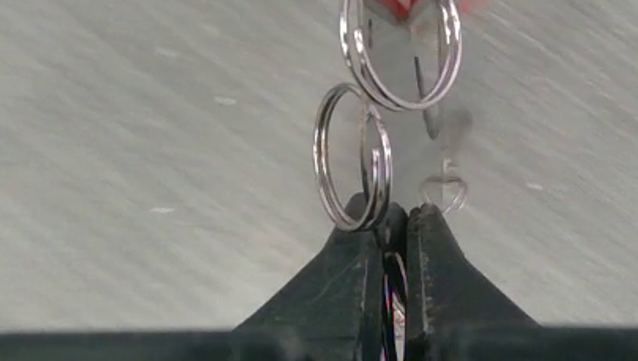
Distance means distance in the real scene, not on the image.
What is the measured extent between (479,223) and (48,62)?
0.680ft

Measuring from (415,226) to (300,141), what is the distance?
0.635 feet

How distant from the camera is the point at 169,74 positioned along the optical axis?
316mm

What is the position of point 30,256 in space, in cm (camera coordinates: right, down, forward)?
(-12.4, 3.2, 31.9)

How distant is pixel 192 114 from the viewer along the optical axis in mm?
316

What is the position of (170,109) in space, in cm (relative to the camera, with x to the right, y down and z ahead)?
(-6.5, -3.2, 31.6)

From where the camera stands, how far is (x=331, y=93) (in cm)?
30.3

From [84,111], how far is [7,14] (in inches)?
2.17

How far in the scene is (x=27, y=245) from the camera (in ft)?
1.047

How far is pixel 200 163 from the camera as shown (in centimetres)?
31.6

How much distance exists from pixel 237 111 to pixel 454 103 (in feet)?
0.327

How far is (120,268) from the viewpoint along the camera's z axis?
317mm

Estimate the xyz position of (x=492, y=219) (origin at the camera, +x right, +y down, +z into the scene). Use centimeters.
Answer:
(8.1, 1.8, 31.1)

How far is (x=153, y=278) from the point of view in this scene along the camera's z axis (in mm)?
317

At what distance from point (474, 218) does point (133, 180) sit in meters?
0.155

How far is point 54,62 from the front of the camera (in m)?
0.318

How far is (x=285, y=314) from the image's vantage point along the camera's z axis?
0.287 ft

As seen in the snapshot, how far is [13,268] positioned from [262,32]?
150mm
